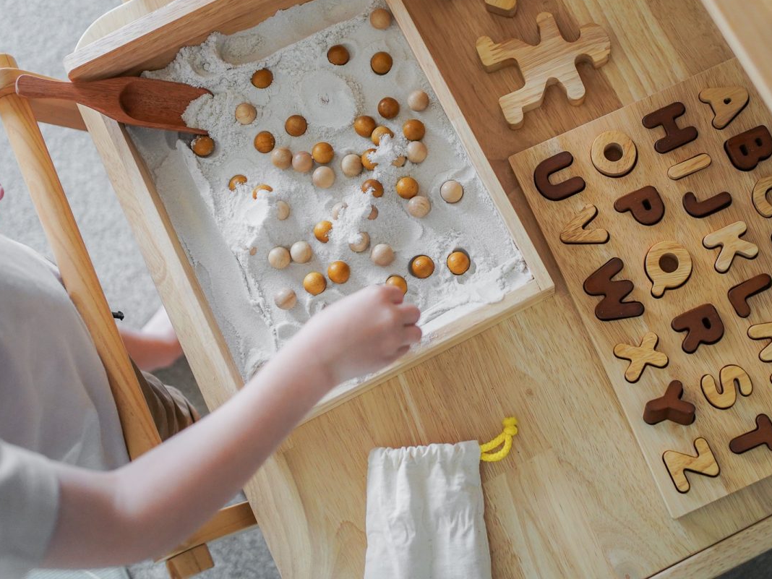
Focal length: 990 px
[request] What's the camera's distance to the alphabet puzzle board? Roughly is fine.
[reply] 803 millimeters
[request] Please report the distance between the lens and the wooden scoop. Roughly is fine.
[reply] 832 millimeters
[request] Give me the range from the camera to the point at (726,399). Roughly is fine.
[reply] 782 millimeters
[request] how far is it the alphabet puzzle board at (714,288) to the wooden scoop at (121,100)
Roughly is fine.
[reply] 515 millimeters
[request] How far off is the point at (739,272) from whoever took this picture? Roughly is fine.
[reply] 803 millimeters
